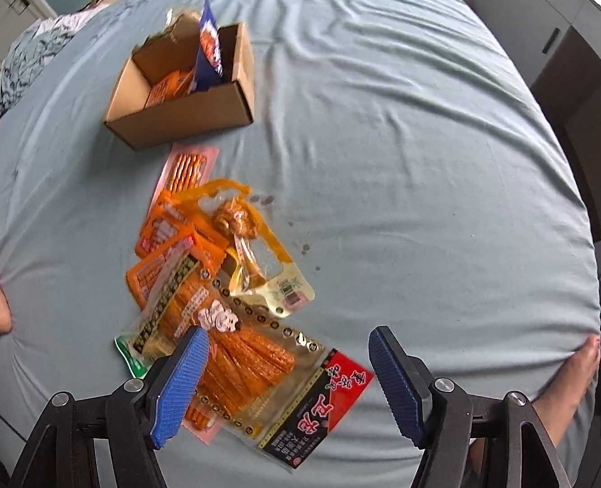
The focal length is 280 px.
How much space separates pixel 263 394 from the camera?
0.904 feet

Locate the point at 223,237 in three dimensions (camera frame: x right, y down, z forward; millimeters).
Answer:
(-89, -8, 322)

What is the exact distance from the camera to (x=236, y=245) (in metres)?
0.32

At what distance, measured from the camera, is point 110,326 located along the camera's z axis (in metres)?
0.33

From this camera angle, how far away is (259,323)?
0.30 m

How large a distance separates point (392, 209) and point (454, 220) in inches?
3.21

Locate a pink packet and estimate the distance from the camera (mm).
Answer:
(187, 168), 379 mm

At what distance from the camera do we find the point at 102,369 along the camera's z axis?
309mm

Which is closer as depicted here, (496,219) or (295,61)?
(496,219)

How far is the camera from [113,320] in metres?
0.33

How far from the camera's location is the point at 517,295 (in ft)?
0.89

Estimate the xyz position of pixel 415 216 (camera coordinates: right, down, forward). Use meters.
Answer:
(0.139, -0.035, 0.323)

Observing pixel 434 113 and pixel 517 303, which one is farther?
pixel 434 113

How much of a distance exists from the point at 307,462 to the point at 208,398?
13.7 cm

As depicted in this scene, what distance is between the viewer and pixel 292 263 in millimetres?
326

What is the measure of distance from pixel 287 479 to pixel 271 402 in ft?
0.34

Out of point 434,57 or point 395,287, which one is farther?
point 434,57

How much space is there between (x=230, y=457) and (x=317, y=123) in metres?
0.46
